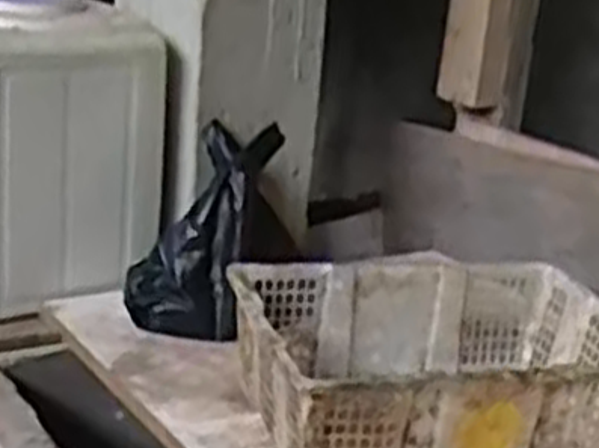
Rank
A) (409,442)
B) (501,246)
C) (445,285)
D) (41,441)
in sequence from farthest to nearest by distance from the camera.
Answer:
(501,246)
(445,285)
(41,441)
(409,442)

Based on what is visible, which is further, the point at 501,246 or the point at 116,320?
the point at 501,246

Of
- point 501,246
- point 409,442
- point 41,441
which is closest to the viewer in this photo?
point 409,442

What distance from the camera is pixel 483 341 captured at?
163.5cm

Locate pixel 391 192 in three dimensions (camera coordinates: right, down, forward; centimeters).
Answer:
(17.4, -5.9, 220.0)

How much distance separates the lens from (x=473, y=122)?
6.892 ft

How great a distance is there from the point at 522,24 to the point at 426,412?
98.8 centimetres

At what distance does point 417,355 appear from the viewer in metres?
1.597

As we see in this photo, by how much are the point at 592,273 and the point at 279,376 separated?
2.565ft

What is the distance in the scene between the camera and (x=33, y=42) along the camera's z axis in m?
1.715

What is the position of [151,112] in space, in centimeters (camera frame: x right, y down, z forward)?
(-22.7, -17.1, 178.4)

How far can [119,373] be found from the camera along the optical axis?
5.178 feet

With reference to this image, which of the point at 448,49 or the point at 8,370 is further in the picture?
the point at 448,49

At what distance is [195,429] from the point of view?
4.779 ft

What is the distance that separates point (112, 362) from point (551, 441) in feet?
2.025

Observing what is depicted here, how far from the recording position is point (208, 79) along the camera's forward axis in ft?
5.971

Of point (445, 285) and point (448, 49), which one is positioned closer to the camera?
point (445, 285)

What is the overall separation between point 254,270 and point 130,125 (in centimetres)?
39.3

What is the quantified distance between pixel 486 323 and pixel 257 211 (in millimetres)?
364

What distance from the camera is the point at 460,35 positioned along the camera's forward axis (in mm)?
2057

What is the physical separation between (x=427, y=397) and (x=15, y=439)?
1.749 feet

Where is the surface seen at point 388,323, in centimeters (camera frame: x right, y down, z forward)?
(12.2, 13.7, 159.4)

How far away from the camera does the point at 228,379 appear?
1529mm
